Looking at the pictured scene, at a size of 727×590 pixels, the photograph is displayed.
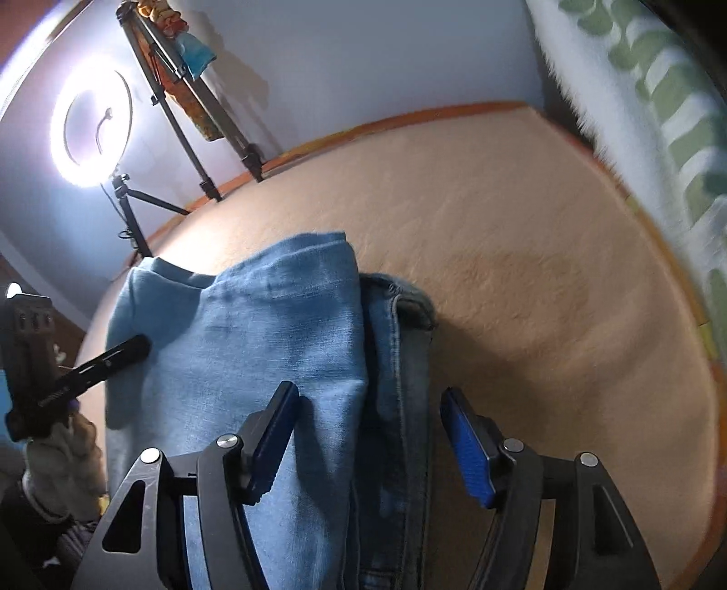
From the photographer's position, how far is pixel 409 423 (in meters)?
0.103

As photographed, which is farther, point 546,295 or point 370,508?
point 546,295

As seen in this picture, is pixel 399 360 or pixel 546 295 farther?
pixel 546 295

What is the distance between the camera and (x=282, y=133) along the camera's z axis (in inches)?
16.51

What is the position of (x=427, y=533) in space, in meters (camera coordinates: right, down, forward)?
(0.026, 0.090, 0.087)

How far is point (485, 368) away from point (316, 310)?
85mm

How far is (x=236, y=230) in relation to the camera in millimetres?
325

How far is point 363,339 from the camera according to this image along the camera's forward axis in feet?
0.386

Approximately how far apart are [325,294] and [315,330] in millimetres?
16

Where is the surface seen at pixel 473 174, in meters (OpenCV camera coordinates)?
(0.097, -0.123, 0.219)

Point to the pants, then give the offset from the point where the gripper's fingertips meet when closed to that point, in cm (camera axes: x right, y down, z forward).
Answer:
(255, 344), offset (-5.7, -2.0, 0.8)

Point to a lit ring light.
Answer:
(90,123)

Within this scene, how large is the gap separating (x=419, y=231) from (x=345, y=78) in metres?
0.346

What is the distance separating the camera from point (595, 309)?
0.117 m

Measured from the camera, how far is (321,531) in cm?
8.1

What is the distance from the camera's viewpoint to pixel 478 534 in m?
0.082

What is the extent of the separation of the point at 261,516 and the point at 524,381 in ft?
0.432

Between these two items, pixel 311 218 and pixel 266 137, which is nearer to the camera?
pixel 311 218

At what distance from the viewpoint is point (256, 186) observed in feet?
1.285
